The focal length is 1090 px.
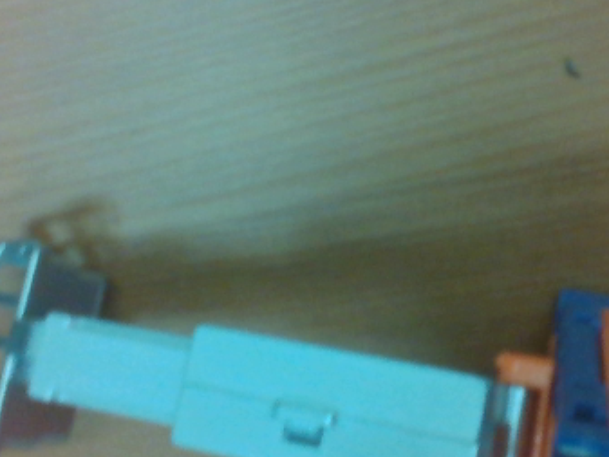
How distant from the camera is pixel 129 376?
148 millimetres

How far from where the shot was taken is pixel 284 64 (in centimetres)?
16.9

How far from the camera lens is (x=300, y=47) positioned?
0.551ft

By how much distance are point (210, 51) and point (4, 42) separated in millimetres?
34

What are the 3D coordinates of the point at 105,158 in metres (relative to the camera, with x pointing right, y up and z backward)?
(-0.032, 0.011, -0.177)

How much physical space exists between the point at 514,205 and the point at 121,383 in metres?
0.063

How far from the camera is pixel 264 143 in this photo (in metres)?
0.172

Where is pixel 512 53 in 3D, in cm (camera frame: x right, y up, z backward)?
(3.1, 2.6, -16.1)

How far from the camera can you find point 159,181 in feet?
0.578

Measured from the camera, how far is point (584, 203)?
6.36 inches

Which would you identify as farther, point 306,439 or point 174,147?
point 174,147

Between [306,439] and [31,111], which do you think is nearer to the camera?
[306,439]

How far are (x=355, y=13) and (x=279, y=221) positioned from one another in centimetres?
3.4

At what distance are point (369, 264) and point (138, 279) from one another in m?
0.039

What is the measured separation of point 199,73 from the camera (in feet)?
0.564

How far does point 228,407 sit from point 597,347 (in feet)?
0.151

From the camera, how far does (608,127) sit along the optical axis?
0.160 metres

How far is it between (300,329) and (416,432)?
0.048 metres

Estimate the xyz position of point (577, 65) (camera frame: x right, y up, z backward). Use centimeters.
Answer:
(4.0, 2.4, -15.9)

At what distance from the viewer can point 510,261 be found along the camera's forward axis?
0.165 metres
